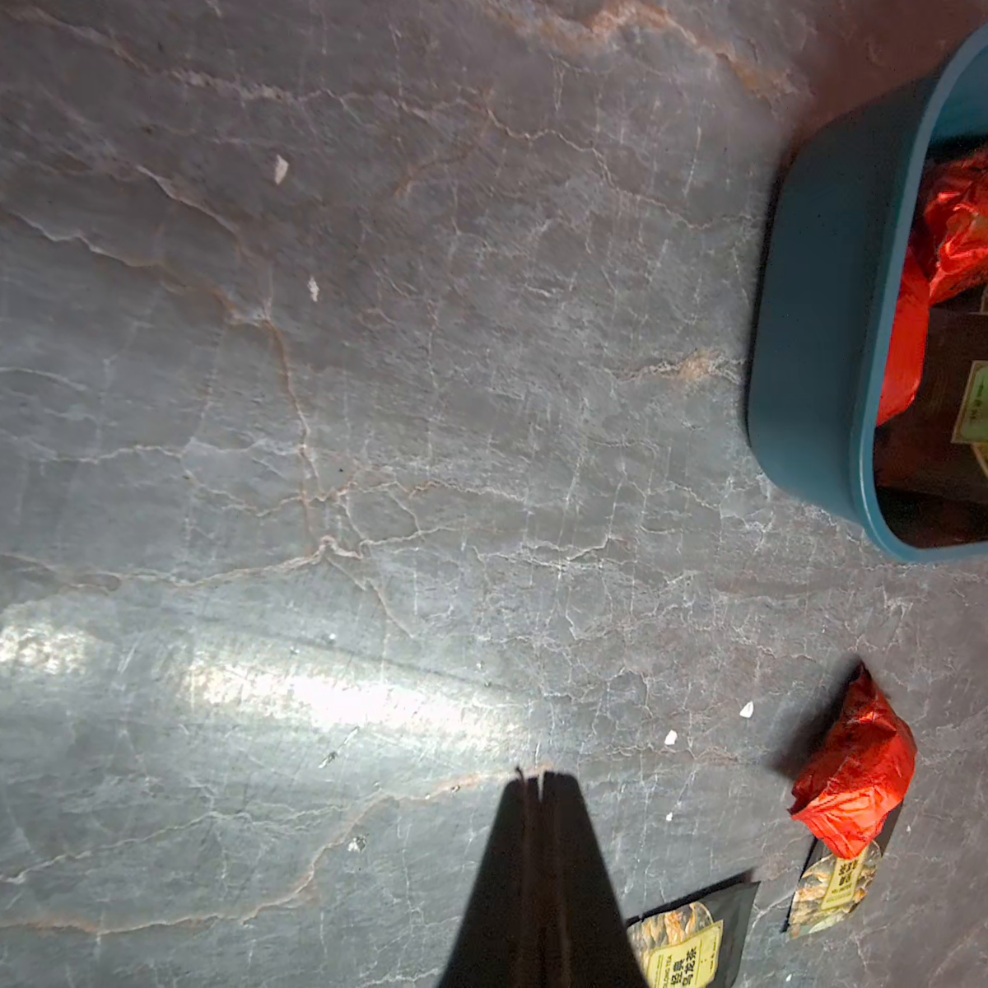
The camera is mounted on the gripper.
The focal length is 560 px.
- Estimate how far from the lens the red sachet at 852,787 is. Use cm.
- Around 28.0 cm
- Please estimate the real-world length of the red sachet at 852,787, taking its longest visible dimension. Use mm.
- Around 75 mm
